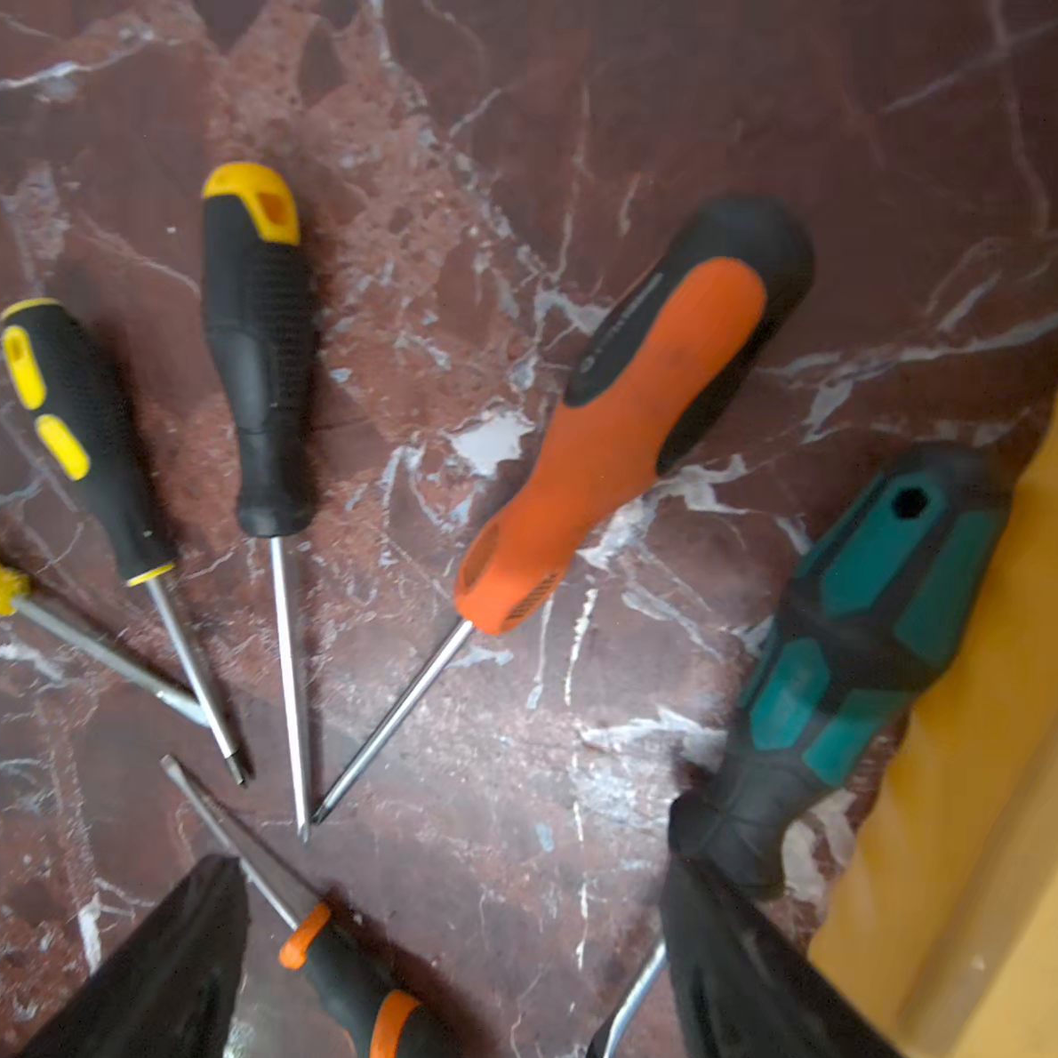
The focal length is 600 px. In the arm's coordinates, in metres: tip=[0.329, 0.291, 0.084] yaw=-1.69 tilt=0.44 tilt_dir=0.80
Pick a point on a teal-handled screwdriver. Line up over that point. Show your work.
Teal-handled screwdriver: at (855, 648)
Where the gripper would land: (551, 680)
Error right in the image ≈ 0.062 m
Error up in the image ≈ 0.028 m
Image right, in the arm's axes = (cos(yaw), sin(yaw)) = (cos(-1.69), sin(-1.69)) = (-0.119, -0.993)
Image up, in the arm's axes = (-sin(yaw), cos(yaw)) = (0.993, -0.119)
Move = error right × image right + error up × image up = 0.062 × (-0.119, -0.993) + 0.028 × (0.993, -0.119) = (0.020, -0.065) m
Target = tip + move = (0.329, 0.291) + (0.020, -0.065) = (0.349, 0.226) m
Distance to move = √(0.020² + (-0.065)²) = 0.068 m
Already lined up (within 0.02 m)? 0.068 ≥ 0.02, so no
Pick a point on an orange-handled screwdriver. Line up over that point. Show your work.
Orange-handled screwdriver: at (623, 415)
Where the gripper would land: (551, 680)
Error right in the image ≈ 0.017 m
Error up in the image ≈ 0.067 m
Image right, in the arm's axes = (cos(yaw), sin(yaw)) = (cos(-1.69), sin(-1.69)) = (-0.119, -0.993)
Image up, in the arm's axes = (-sin(yaw), cos(yaw)) = (0.993, -0.119)
Move = error right × image right + error up × image up = 0.017 × (-0.119, -0.993) + 0.067 × (0.993, -0.119) = (0.065, -0.025) m
Target = tip + move = (0.329, 0.291) + (0.065, -0.025) = (0.394, 0.266) m
Distance to move = √(0.065² + (-0.025)²) = 0.070 m
Already lined up (within 0.02 m)? 0.070 ≥ 0.02, so no
